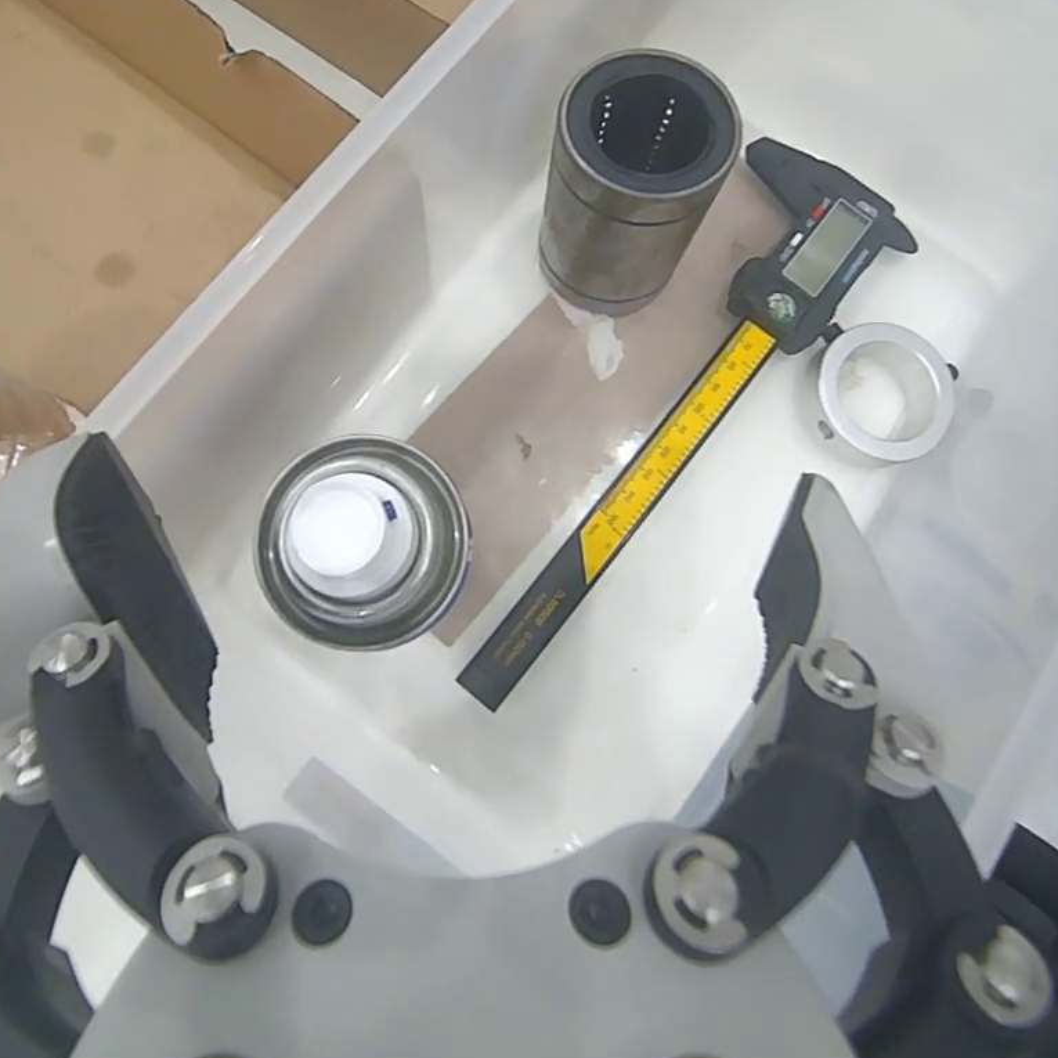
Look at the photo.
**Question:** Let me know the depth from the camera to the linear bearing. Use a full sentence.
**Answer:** The range from the camera to the linear bearing is 0.174 meters.

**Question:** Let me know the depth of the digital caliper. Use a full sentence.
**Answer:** The range from the camera to the digital caliper is 0.228 meters.

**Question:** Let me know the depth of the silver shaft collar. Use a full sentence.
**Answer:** The range from the camera to the silver shaft collar is 0.235 meters.

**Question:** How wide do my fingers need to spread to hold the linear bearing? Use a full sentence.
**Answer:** Width-wise, the linear bearing comes in at 0.047 meters.

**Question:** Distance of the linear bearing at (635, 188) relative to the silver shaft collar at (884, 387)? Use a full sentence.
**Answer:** distance from the silver shaft collar to the linear bearing is roughly 0.131 meters

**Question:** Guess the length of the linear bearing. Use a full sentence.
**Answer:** The estimate for the length of the linear bearing is 0.083 meters.

